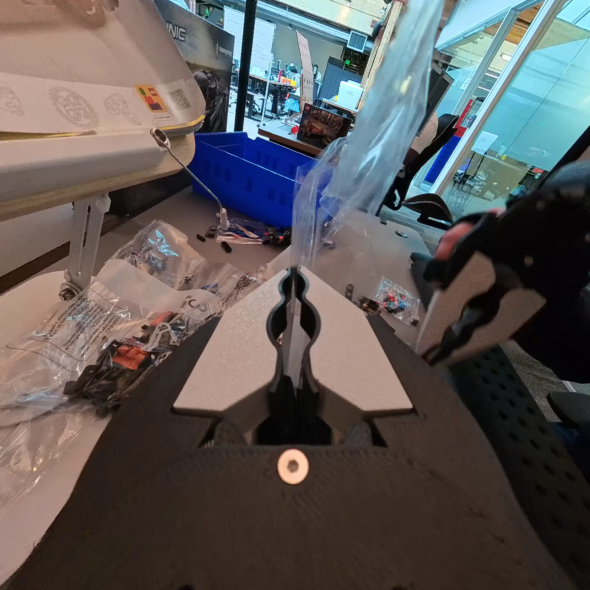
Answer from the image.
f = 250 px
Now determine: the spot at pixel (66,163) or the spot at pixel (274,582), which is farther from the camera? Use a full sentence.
Between the spot at pixel (66,163) and the spot at pixel (274,582), the greater distance from the camera belongs to the spot at pixel (66,163).
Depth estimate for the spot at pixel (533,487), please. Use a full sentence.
The spot at pixel (533,487) has a depth from the camera of 21.6 centimetres.
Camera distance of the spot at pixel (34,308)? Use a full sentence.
The camera is separated from the spot at pixel (34,308) by 23.5 centimetres.
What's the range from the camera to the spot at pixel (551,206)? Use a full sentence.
The depth of the spot at pixel (551,206) is 18.5 centimetres.
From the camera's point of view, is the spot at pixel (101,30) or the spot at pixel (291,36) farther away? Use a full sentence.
For the spot at pixel (291,36) versus the spot at pixel (101,30), the deeper object is the spot at pixel (291,36).
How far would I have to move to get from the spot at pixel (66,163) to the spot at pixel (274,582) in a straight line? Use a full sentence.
Measured in 3D, the distance from the spot at pixel (66,163) to the spot at pixel (274,582) is 16.0 centimetres.
